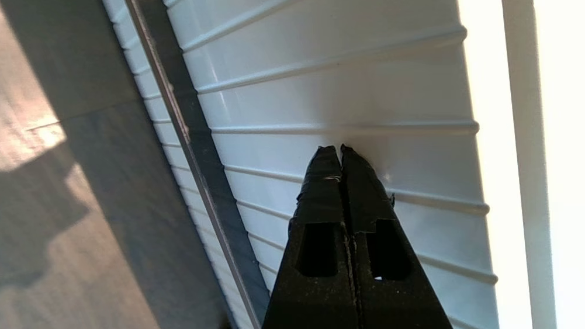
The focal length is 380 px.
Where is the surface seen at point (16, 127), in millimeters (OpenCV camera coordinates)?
(-274, -36, 380)

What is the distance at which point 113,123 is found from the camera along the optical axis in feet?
1.413

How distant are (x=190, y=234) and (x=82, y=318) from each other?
0.151 m

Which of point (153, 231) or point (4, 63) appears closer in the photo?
point (4, 63)

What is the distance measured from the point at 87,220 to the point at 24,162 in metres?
0.086

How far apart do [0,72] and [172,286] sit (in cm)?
29.7

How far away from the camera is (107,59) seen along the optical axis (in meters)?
0.423

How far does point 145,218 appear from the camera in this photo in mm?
457

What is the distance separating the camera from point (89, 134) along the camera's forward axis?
41.8cm

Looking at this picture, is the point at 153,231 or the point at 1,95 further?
the point at 153,231

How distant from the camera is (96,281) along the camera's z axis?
42.8cm

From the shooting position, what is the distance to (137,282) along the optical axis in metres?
0.454

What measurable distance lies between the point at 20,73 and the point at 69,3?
89 mm

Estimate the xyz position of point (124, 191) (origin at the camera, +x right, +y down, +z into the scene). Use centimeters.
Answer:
(-19.5, 3.2, 44.2)

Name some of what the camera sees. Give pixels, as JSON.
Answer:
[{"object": "thin dark handle bar", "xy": [184, 138]}]

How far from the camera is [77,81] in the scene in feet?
1.339

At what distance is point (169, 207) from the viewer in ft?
1.548
